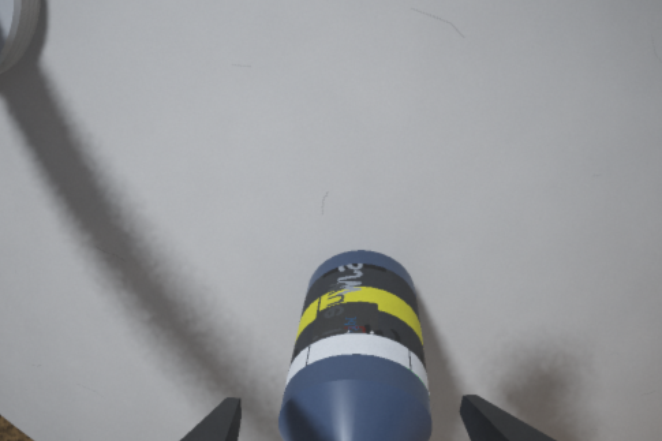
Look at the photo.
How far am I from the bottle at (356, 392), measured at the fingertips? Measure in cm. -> I estimate 1.8 centimetres.
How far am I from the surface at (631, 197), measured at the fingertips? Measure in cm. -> I estimate 20.2 centimetres.
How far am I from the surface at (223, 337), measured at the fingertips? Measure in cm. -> I estimate 16.9 centimetres.
